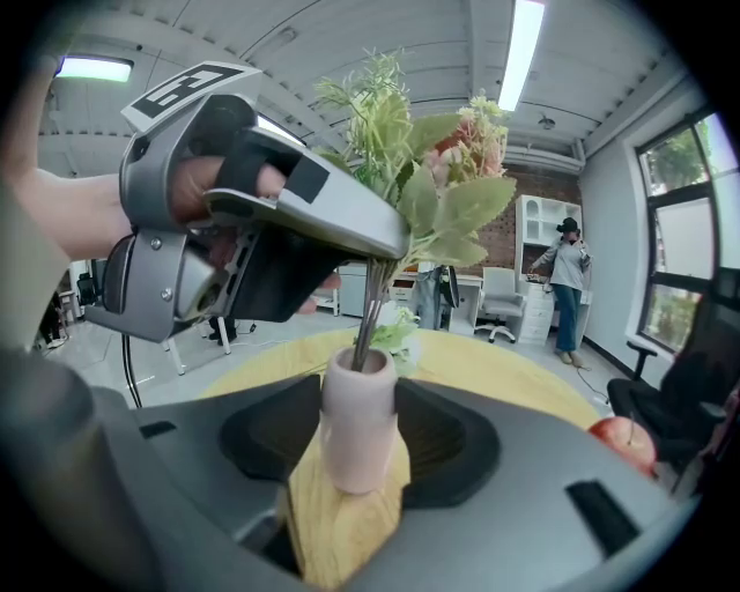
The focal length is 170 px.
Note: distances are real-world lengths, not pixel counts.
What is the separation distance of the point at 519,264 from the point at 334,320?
9.085ft

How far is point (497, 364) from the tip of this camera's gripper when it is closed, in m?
0.349

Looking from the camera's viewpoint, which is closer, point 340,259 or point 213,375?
point 340,259

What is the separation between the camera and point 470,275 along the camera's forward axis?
2367 mm

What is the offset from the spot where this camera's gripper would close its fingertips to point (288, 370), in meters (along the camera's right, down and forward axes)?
(-0.134, 0.090, 0.194)

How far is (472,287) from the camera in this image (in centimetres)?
220.6

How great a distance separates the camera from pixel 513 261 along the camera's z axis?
2.082 meters

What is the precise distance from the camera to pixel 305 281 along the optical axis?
12.6 centimetres

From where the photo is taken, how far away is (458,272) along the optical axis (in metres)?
2.486

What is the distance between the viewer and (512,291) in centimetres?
191.3

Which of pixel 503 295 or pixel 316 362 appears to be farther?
pixel 503 295

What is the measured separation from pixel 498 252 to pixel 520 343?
133.0 centimetres

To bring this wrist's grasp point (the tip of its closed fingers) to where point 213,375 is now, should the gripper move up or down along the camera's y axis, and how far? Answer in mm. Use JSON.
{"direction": "down", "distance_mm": 654}

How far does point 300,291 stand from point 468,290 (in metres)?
2.672

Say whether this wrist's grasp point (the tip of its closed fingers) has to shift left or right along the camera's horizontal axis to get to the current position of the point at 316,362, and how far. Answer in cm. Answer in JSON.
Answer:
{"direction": "left", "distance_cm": 8.7}

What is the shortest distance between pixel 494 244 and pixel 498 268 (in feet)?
1.409

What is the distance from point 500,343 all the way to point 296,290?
2.381 meters

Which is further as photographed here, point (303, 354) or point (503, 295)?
point (503, 295)

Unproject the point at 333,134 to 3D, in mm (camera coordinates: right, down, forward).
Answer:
(-441, -2389, 2053)

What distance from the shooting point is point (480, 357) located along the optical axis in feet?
1.058

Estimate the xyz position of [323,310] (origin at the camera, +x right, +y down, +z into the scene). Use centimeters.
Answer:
(-71.8, 28.1, 308.3)

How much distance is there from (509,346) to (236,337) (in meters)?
3.294

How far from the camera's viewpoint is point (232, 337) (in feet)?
5.926

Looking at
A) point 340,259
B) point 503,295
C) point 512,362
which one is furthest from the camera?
point 503,295

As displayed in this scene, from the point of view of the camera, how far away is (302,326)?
236.9cm

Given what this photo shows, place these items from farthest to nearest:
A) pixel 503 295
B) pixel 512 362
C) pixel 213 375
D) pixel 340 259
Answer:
1. pixel 503 295
2. pixel 213 375
3. pixel 512 362
4. pixel 340 259

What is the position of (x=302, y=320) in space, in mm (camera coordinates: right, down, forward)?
(-930, 399, 2582)
